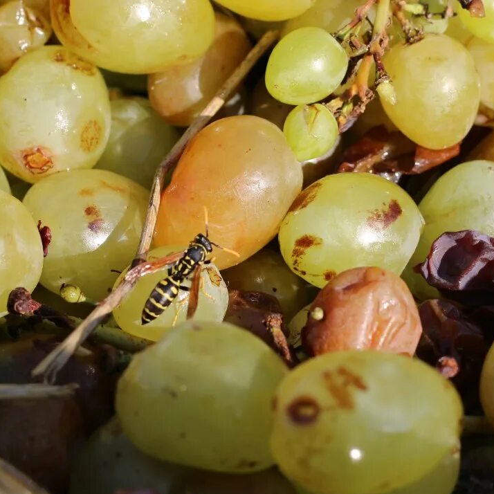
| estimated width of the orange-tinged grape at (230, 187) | 2 cm. |
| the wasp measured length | 2 cm. |
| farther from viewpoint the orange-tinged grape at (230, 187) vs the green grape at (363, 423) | The orange-tinged grape. |
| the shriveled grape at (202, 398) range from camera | 14 cm. |
